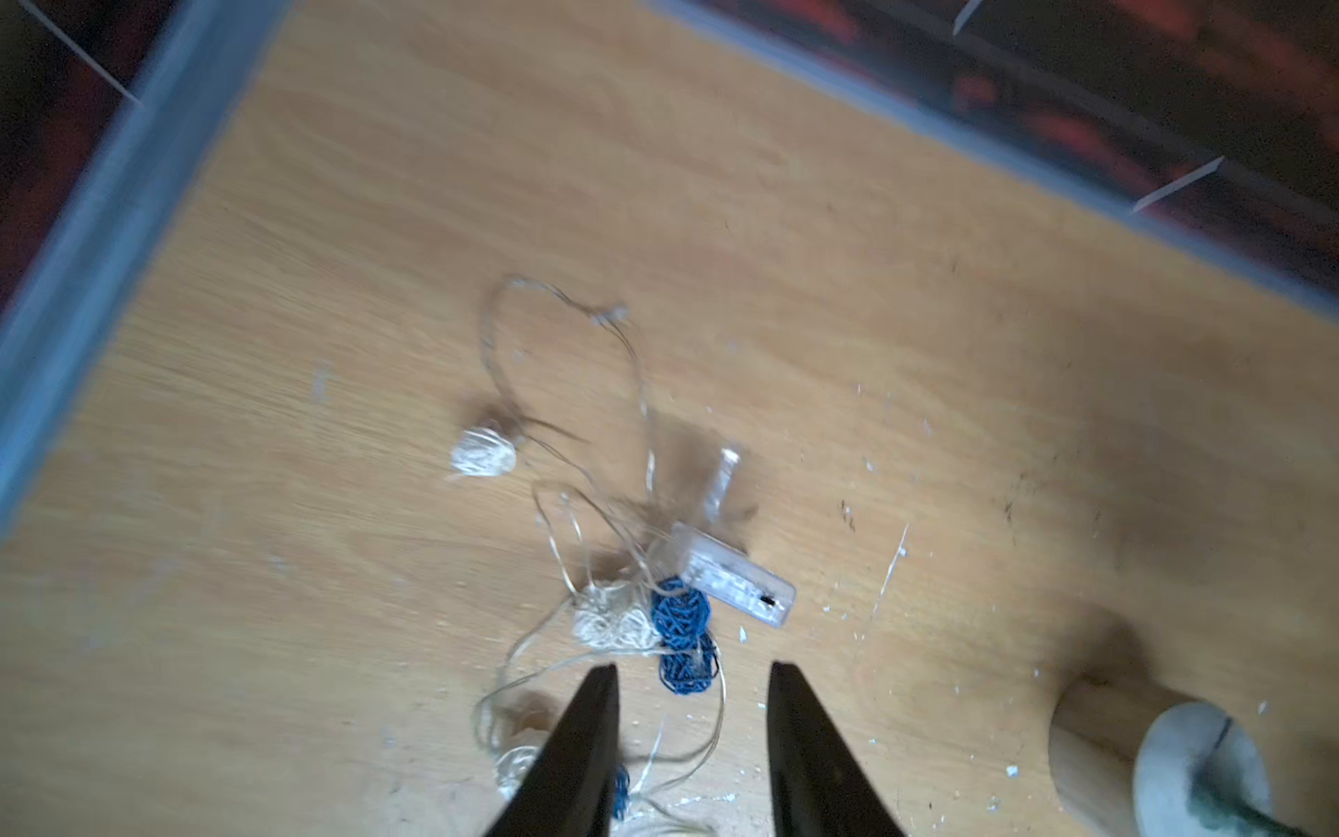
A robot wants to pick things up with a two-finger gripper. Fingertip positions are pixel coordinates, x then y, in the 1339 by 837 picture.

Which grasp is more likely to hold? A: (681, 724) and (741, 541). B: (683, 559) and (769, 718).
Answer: A

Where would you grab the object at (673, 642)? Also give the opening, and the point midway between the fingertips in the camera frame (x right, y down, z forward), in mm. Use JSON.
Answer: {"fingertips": [[720, 623], [756, 543]], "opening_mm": 43, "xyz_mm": [30, 79, 246]}

